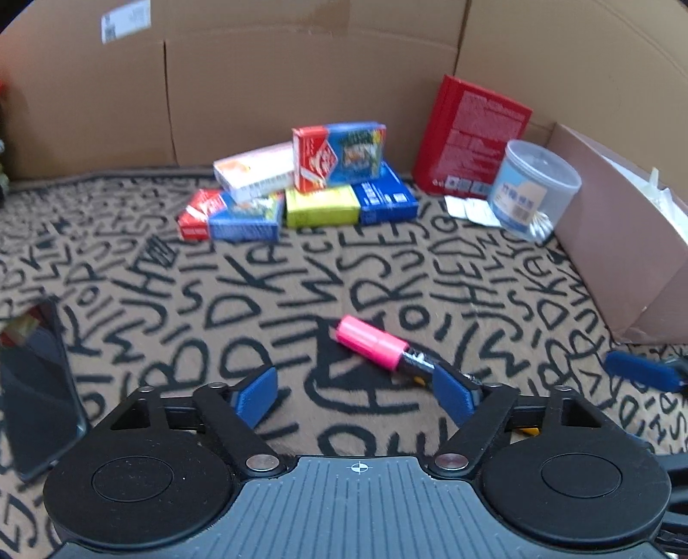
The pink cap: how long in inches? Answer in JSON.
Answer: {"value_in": 1.7}
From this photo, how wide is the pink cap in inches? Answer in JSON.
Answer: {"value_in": 0.7}
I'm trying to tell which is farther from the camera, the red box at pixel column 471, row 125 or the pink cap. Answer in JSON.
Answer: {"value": "red box"}
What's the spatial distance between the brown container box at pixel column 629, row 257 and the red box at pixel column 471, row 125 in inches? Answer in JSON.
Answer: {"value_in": 8.2}
